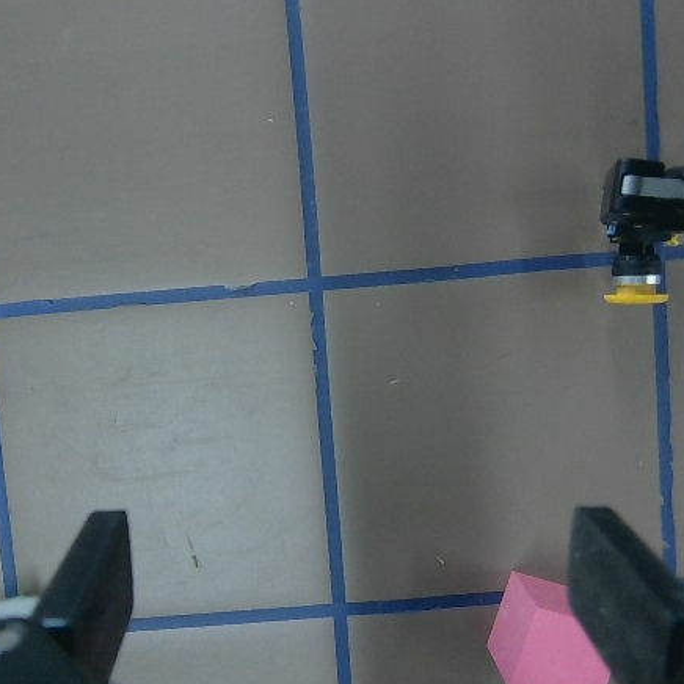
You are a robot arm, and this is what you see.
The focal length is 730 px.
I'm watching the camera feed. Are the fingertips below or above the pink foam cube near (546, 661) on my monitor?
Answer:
above
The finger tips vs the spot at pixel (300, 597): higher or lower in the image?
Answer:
higher
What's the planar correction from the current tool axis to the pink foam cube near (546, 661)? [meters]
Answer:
right 0.144 meters / down 0.226 meters
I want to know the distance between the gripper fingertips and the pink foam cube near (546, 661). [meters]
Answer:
0.386 meters
